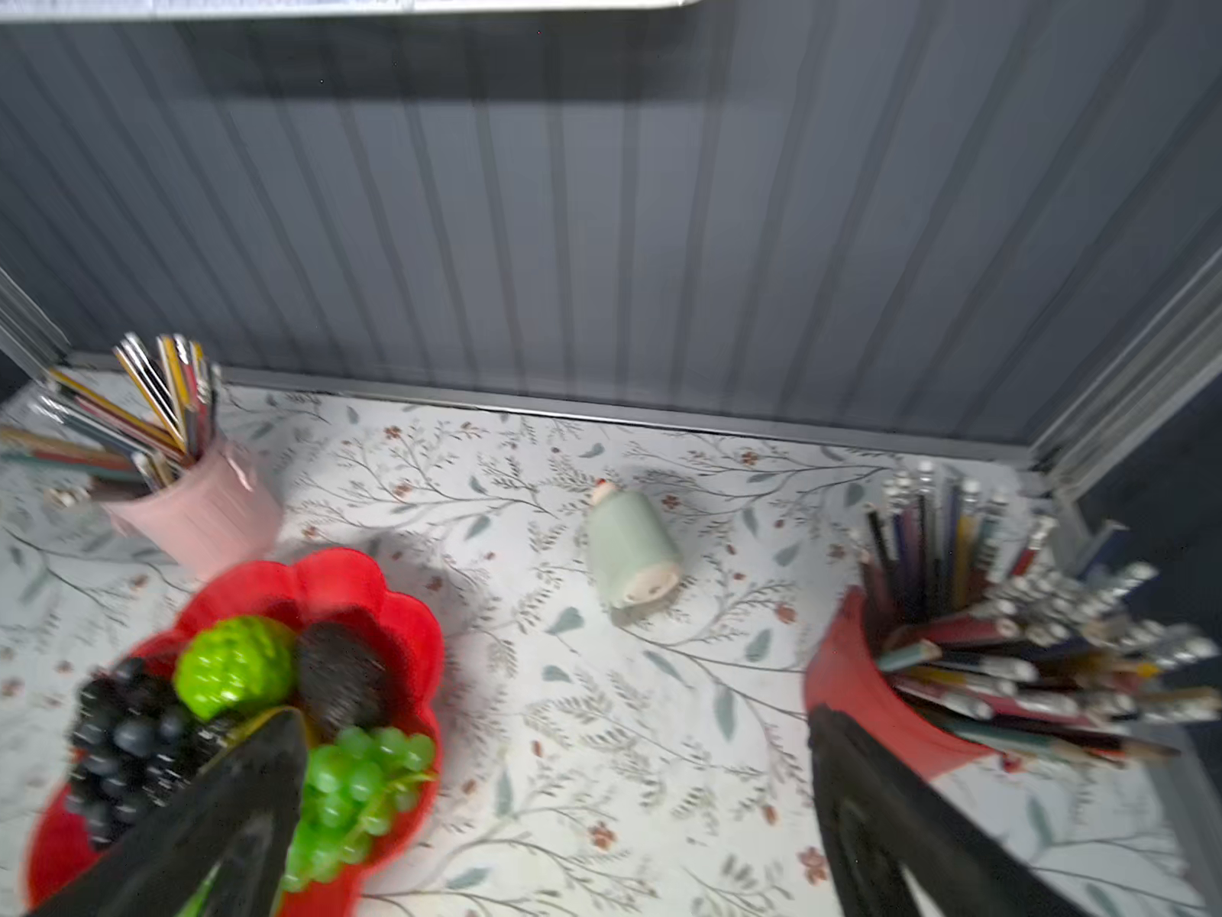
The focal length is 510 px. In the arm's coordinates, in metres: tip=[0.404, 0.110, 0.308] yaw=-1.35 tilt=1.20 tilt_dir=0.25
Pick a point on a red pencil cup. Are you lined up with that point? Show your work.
Red pencil cup: pixel (872, 680)
Going straight down, the gripper lands at: (587, 878)
Gap right in the picture ≈ 0.155 m
Gap up in the picture ≈ 0.068 m
Picture right, in the arm's axes = (cos(yaw), sin(yaw)) = (cos(-1.35), sin(-1.35)) = (0.219, -0.976)
Picture up, in the arm's axes = (-sin(yaw), cos(yaw)) = (0.976, 0.219)
Move = gap right · picture right + gap up · picture up = 0.155 · (0.219, -0.976) + 0.068 · (0.976, 0.219) = (0.100, -0.136) m
New position = tip + move = (0.404, 0.110) + (0.100, -0.136) = (0.504, -0.026) m
Distance to move = √(0.100² + (-0.136)²) = 0.169 m
Lined up (within 0.02 m)? 0.169 ≥ 0.02, so no
